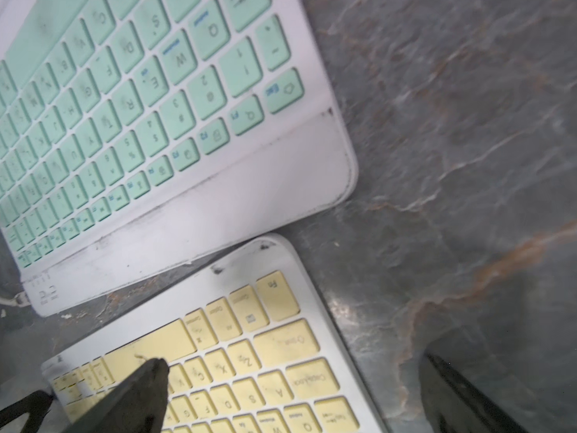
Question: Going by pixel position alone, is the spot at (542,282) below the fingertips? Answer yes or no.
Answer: No.

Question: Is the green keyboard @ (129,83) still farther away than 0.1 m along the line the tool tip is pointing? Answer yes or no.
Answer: No.

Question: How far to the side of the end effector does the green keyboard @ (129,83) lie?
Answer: Close to 7.3 cm to the left.

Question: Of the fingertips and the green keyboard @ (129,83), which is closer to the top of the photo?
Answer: The green keyboard @ (129,83) is nearer the top of the photo than the fingertips.

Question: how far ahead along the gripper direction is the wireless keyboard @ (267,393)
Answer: Close to 1.3 cm.

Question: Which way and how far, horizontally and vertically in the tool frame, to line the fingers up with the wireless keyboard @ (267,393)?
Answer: The gripper should go 1.3 cm to the left and 3.3 cm down.

